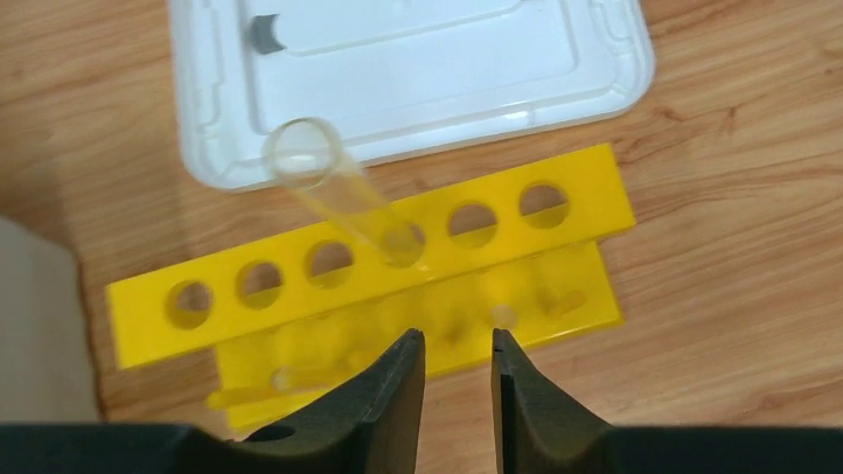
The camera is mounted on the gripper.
Operator: What lateral correction lines the TCP up with the yellow rack @ column 507, row 210? I need it in inches.
Robot: Should be 0.7 in right.
Operator: Is the yellow rack @ column 507, row 210 still farther away than 5 in along the line the tool tip is pointing? Return a boolean.
Robot: False
